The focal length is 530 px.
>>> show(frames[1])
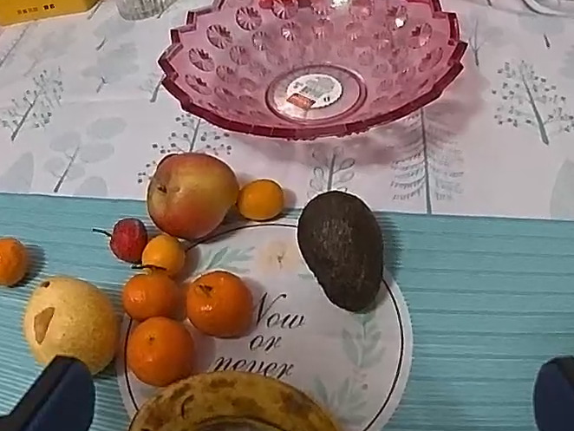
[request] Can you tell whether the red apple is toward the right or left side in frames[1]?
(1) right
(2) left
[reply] 2
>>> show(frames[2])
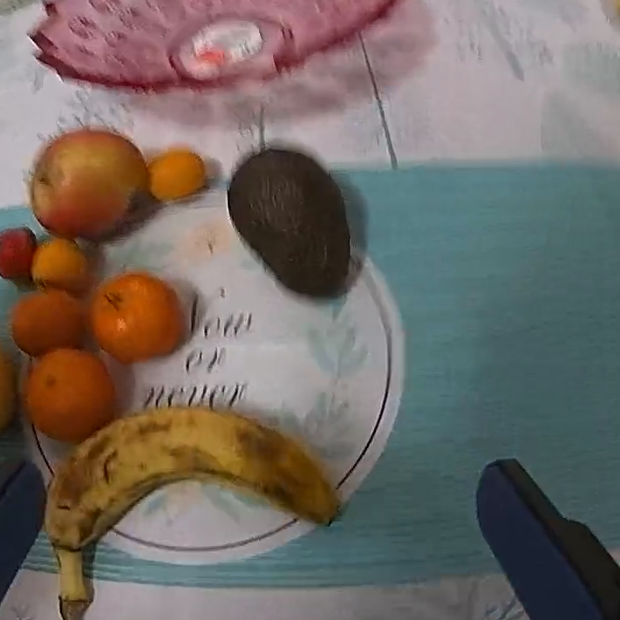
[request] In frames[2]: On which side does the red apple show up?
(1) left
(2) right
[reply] 1
